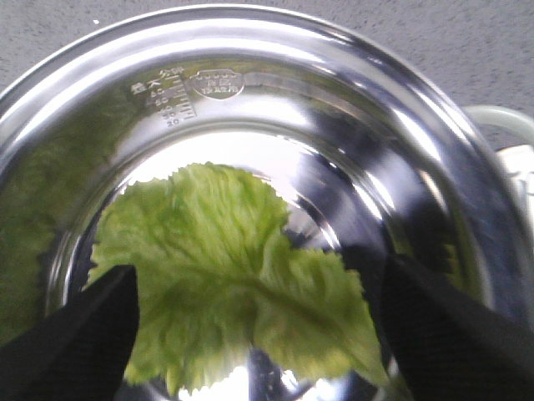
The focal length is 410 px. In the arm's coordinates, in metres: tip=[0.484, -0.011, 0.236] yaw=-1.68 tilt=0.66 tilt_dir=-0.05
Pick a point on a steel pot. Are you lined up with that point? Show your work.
Steel pot: at (334, 93)
Spot straight below the gripper: (262, 293)
Gap right in the picture ≈ 0.035 m
Gap up in the picture ≈ 0.093 m
Picture right, in the arm's axes = (cos(yaw), sin(yaw)) = (cos(-1.68), sin(-1.68)) = (-0.109, -0.994)
Picture up, in the arm's axes = (-sin(yaw), cos(yaw)) = (0.994, -0.109)
Move = gap right × picture right + gap up × picture up = 0.035 × (-0.109, -0.994) + 0.093 × (0.994, -0.109) = (0.089, -0.045) m
New position = tip + move = (0.484, -0.011) + (0.089, -0.045) = (0.573, -0.056) m
Length of the move = √(0.089² + (-0.045)²) = 0.100 m
Lined up (within 0.02 m)? 0.100 ≥ 0.02, so no
